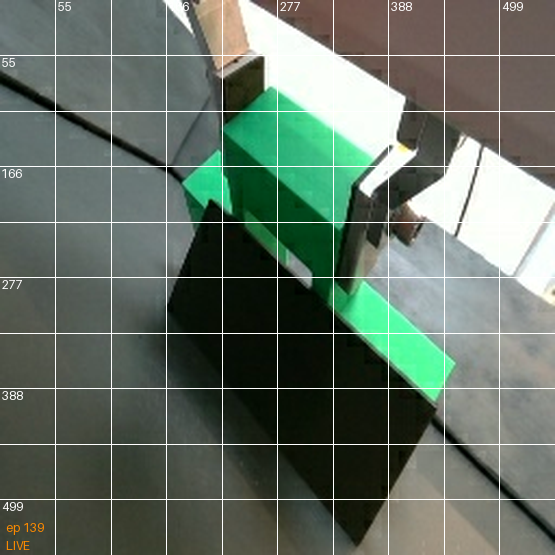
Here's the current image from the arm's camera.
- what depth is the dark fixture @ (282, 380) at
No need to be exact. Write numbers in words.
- fourteen centimetres
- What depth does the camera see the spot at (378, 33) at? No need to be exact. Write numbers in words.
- seven centimetres
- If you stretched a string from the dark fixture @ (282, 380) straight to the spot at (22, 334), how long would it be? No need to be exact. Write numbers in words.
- nine centimetres
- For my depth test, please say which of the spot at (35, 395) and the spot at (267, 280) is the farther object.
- the spot at (267, 280)
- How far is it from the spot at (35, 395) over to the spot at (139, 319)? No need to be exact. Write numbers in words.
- six centimetres
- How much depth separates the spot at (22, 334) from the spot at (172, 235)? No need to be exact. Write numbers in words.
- seventeen centimetres
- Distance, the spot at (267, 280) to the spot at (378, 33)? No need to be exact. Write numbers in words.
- nine centimetres
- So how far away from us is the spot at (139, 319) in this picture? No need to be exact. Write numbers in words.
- fifteen centimetres
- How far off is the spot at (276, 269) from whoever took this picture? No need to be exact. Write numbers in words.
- fifteen centimetres
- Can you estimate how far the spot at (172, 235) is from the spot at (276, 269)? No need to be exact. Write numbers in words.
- fifteen centimetres
